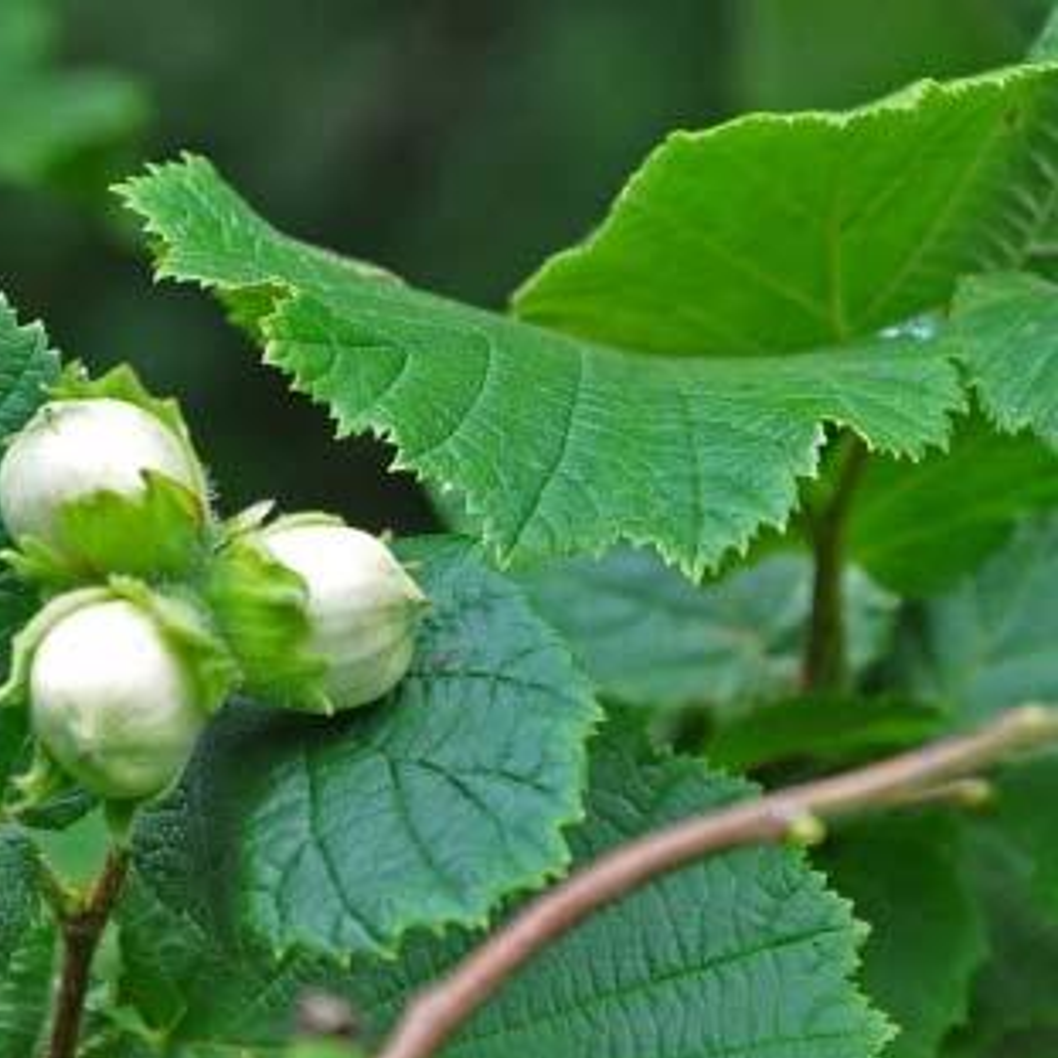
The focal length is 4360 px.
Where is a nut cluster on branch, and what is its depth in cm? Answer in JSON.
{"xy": [175, 597], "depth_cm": 37.1}
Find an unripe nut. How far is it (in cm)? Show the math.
Location: (113, 699)
Endpoints: (79, 607), (151, 794)
Apparent size = sqrt((151 - 79)^2 + (794 - 607)^2) = 200 px
True size: about 1.7 cm
Distance from the camera = focal length * true size / apparent size = 4360 * 1.7 / 200 = 37.1 cm
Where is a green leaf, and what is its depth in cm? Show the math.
Location: (546, 389)
Endpoints: (164, 273), (933, 443)
Apparent size = sqrt((933 - 164)^2 + (443 - 273)^2) = 788 px
True size: about 7.3 cm
Distance from the camera = focal length * true size / apparent size = 4360 * 7.3 / 788 = 40.4 cm
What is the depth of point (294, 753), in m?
0.38
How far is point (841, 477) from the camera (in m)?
0.46
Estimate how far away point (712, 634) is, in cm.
51.6
